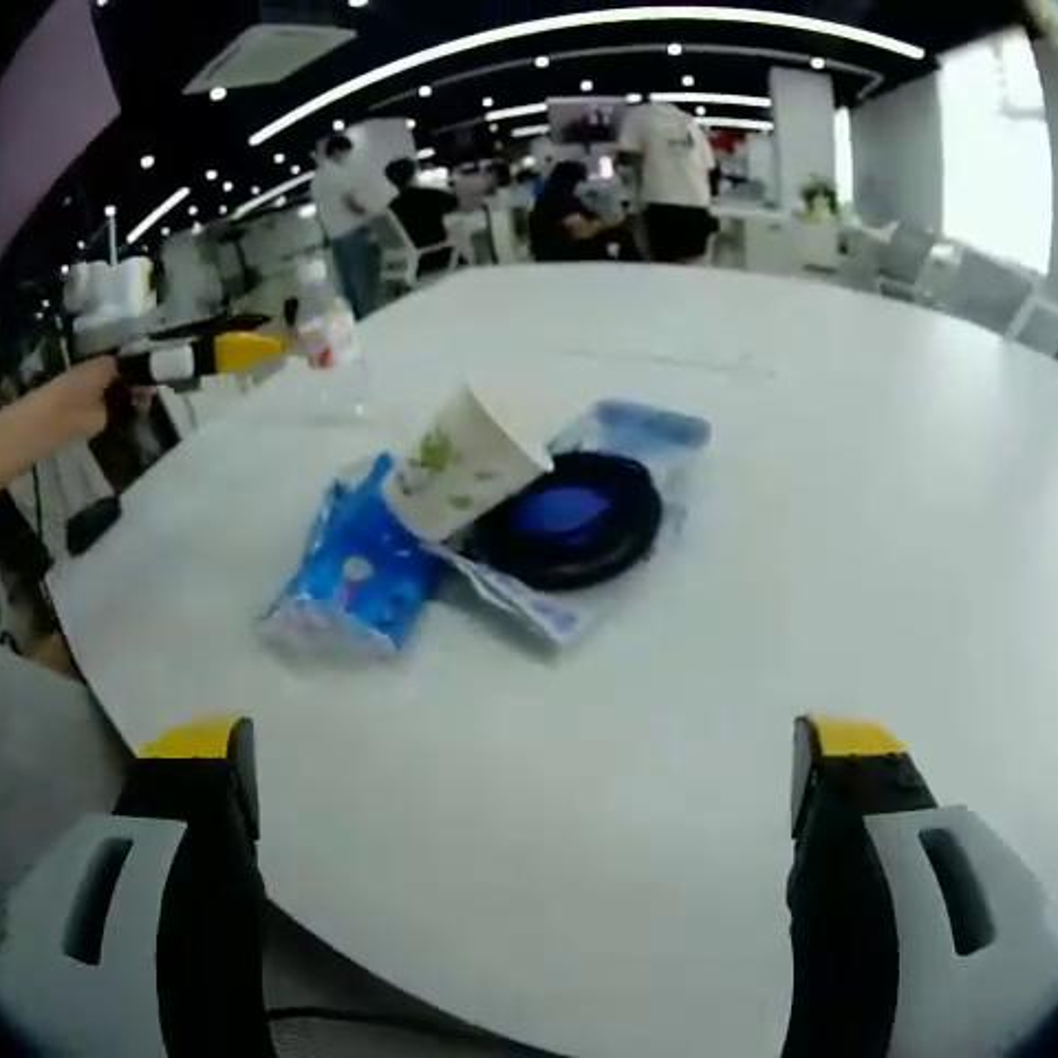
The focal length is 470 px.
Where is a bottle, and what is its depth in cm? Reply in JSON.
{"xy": [320, 320], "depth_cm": 41.4}
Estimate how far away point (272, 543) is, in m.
0.335
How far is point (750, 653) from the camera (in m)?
0.209
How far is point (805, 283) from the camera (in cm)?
77.2
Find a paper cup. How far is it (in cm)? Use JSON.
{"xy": [468, 463], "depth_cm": 23.6}
